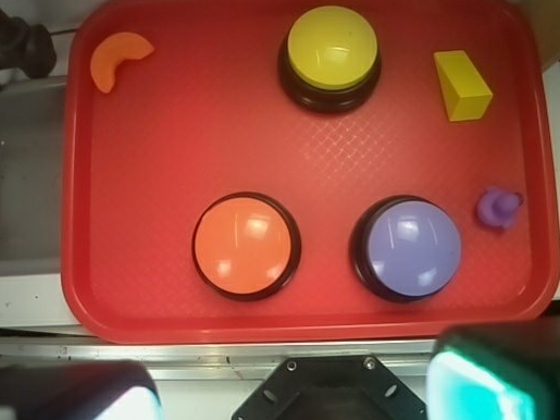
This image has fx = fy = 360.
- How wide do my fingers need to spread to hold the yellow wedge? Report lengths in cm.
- Approximately 3.5 centimetres.
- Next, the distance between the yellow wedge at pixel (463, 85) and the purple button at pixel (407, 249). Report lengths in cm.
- Approximately 15.2 centimetres.
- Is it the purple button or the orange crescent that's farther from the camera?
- The orange crescent.
